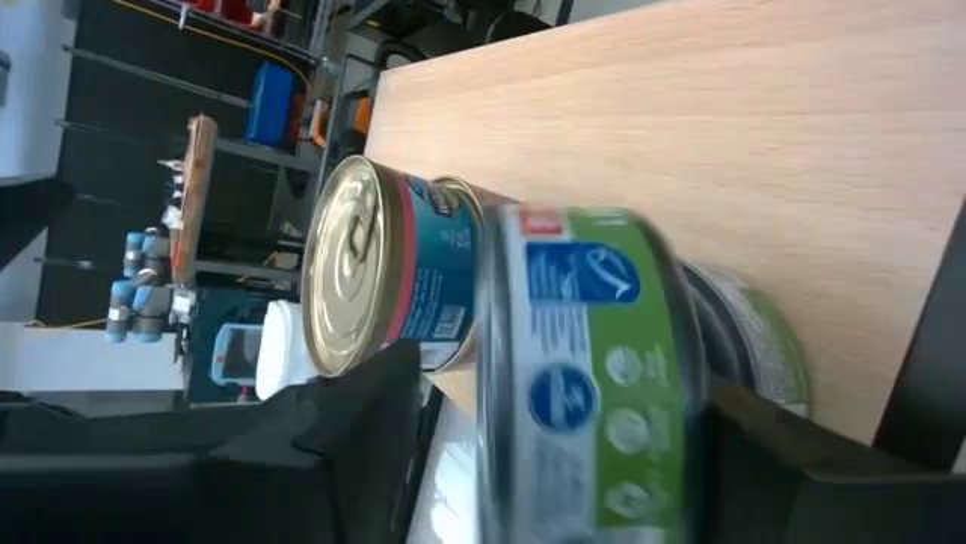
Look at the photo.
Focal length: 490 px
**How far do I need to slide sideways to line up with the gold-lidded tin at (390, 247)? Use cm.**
Left: 4.3 centimeters

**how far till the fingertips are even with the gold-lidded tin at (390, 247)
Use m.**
0.063 meters

